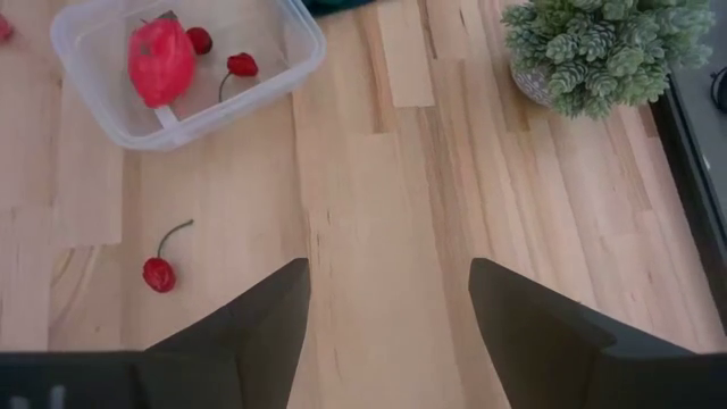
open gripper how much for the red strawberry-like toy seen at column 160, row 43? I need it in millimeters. 53
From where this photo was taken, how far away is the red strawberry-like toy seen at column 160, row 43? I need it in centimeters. 27.1
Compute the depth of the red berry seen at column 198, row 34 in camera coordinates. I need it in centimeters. 31.3
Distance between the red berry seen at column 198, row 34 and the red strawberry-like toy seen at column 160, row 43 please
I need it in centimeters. 5.1
